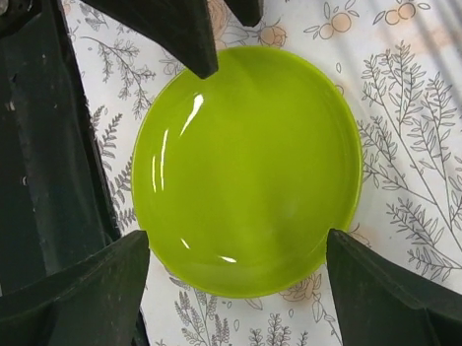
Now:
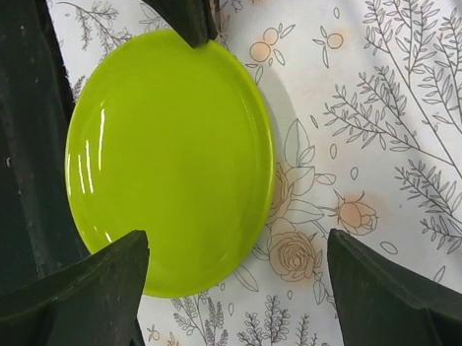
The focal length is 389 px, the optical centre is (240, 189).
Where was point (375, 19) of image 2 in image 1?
[372, 75]
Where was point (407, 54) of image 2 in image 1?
[398, 108]
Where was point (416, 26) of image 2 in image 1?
[406, 84]
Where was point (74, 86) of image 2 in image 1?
[93, 114]
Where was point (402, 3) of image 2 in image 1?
[394, 64]
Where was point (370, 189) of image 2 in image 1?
[365, 222]
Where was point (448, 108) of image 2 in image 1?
[432, 156]
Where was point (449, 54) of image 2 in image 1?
[433, 110]
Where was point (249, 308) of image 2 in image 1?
[253, 324]
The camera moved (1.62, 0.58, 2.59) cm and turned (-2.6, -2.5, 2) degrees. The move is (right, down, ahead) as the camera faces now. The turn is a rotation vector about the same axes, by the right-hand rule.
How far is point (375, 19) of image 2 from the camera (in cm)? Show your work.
Match in image 1: (372, 75)
Lens distortion: small
Without the rotation = (372, 75) rotated by (2.6, 2.5, -2) degrees = (389, 49)
Parallax in y = 49 - 19 = 30 px
Pixels from centre = 49 - 189 = -140 px
Depth = (focal length * move down - pixels from centre * move ahead) / parallax = (389 * 0.58 - (-140) * 2.59) / 30 = (225.62 - (-362.6)) / 30 = 588.22 / 30 = 19.6 cm
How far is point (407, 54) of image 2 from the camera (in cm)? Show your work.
Match in image 1: (398, 108)
Lens distortion: small
Without the rotation = (398, 108) rotated by (2.6, 2.5, -2) degrees = (417, 82)
Parallax in y = 82 - 54 = 28 px
Pixels from centre = 82 - 189 = -107 px
Depth = (focal length * move down - pixels from centre * move ahead) / parallax = (389 * 0.58 - (-107) * 2.59) / 28 = (225.62 - (-277.13)) / 28 = 502.75 / 28 = 18.0 cm
